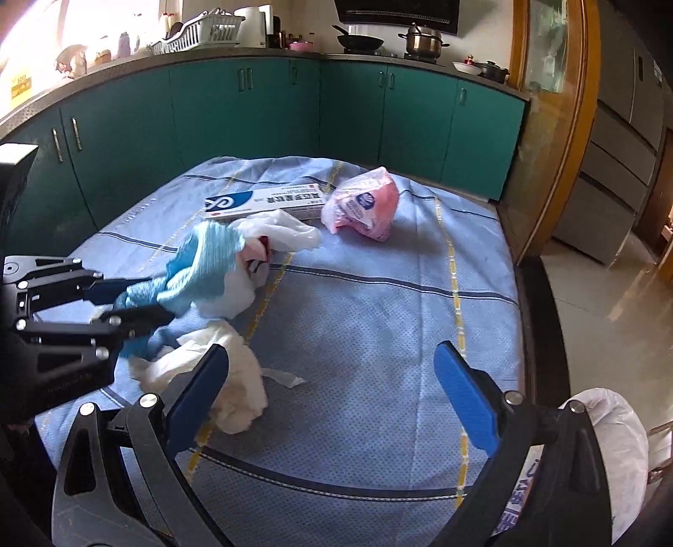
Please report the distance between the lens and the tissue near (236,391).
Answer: About 12.2 cm
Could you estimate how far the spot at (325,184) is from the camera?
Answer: About 34.0 cm
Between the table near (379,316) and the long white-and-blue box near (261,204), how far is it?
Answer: About 16.4 cm
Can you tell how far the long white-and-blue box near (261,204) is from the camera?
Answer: About 25.7 cm
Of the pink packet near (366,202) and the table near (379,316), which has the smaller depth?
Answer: The table
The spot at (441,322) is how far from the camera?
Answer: About 19.1 cm
